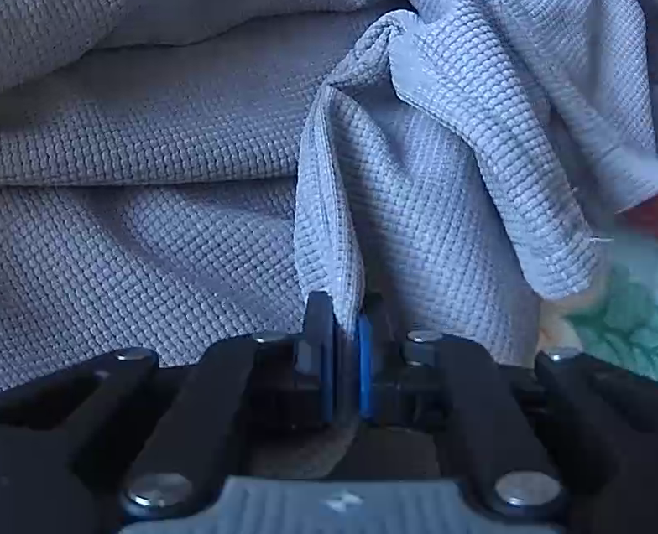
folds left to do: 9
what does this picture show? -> a black gripper is pinching a fold of grey textured cloth, with a bit of a colourful patterned surface visible at the right.
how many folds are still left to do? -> there are 9 folds left to do.
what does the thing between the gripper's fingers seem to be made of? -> it seems to be made of a soft woven or knitted fabric.
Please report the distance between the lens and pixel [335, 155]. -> Its depth is about 16.1 centimeters.
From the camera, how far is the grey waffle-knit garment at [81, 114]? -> Around 16.2 centimeters.
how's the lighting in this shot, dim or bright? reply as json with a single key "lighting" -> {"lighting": "dim"}
